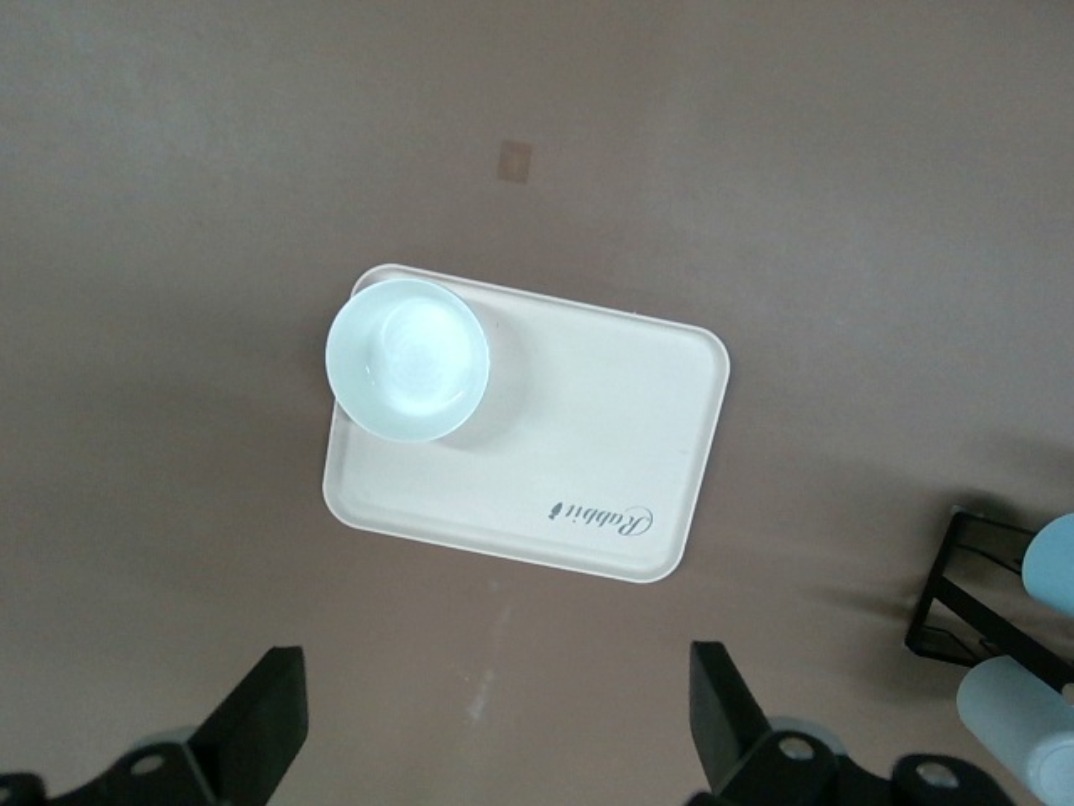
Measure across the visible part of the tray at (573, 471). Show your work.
Physical size ≈ 22.1 cm
Edges: (497, 554), (548, 297)
Size in the image = √((548 − 497)² + (554 − 297)²) = 262 px
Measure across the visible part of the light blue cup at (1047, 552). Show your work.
Physical size ≈ 6.1 cm
Edges: (1047, 524), (1047, 605)
Size in the image = 605 − 524 = 81 px
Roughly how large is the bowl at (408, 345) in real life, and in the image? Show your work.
Physical size ≈ 11.8 cm
Edges: (326, 361), (489, 361)
Size in the image = 489 − 326 = 163 px
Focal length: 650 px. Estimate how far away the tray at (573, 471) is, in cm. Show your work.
Depth = focal length × physical size ÷ size in the image = 650 × 22.1 ÷ 262 = 54.8 cm
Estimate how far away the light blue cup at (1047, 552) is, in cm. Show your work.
Depth = focal length × physical size ÷ size in the image = 650 × 6.1 ÷ 81 = 49.0 cm
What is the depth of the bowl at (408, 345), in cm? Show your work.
Depth = focal length × physical size ÷ size in the image = 650 × 11.8 ÷ 163 = 47.1 cm
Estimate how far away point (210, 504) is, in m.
0.553
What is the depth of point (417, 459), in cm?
54.3
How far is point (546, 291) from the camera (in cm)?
51.8
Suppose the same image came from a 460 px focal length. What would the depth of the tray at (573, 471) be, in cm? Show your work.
Depth = focal length × physical size ÷ size in the image = 460 × 22.1 ÷ 262 = 38.8 cm
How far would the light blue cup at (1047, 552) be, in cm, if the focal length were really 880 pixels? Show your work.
Depth = focal length × physical size ÷ size in the image = 880 × 6.1 ÷ 81 = 66.3 cm
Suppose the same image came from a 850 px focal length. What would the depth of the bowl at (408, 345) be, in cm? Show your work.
Depth = focal length × physical size ÷ size in the image = 850 × 11.8 ÷ 163 = 61.5 cm
